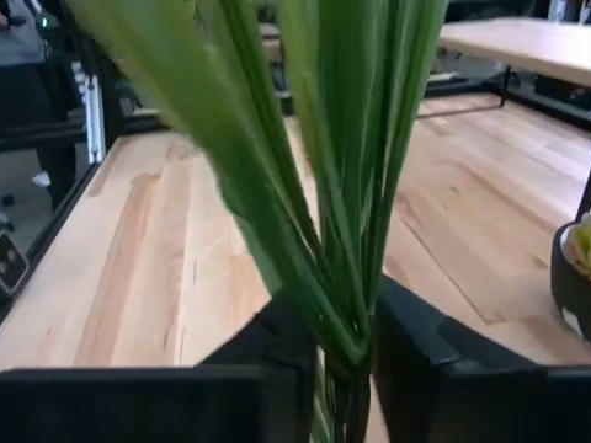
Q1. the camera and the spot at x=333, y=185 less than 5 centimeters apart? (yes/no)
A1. no

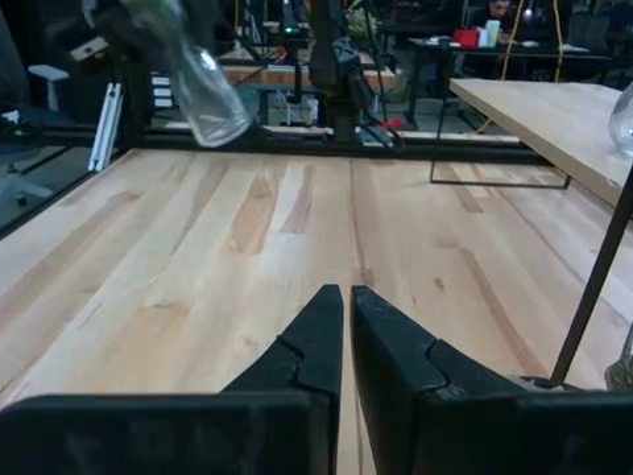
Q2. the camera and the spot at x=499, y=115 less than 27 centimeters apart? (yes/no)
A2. no

